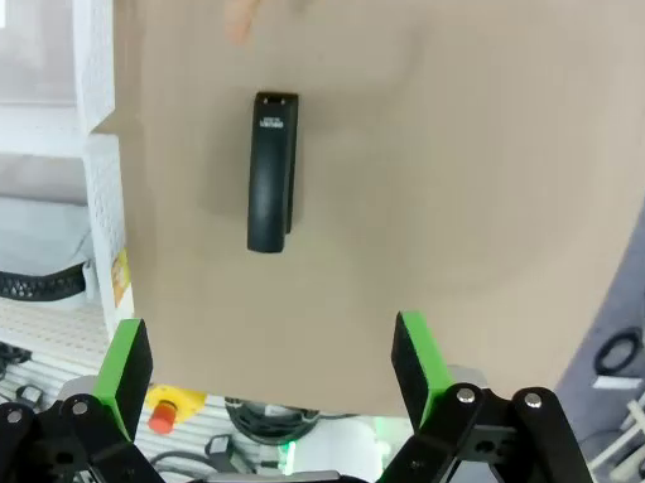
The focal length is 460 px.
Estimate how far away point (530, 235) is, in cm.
36.5
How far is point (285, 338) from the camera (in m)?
0.44
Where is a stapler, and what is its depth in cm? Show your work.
Location: (273, 170)
Opposite edges: (267, 253), (276, 92)
Size in the image = sqrt((276 - 267)^2 + (253 - 92)^2) = 161 px
Physical size: about 12.1 cm
Distance from the camera = focal length * physical size / size in the image = 460 * 12.1 / 161 = 34.6 cm
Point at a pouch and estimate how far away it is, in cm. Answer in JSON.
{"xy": [0, 250], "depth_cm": 38.1}
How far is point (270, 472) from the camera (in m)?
0.69
